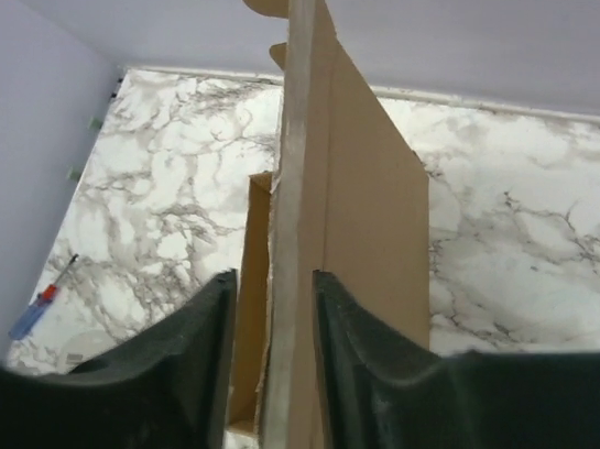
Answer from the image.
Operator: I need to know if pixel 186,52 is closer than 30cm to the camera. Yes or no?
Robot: No
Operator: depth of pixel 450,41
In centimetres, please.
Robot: 37.5cm
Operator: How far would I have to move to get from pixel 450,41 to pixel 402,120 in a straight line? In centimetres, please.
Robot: 10.9cm
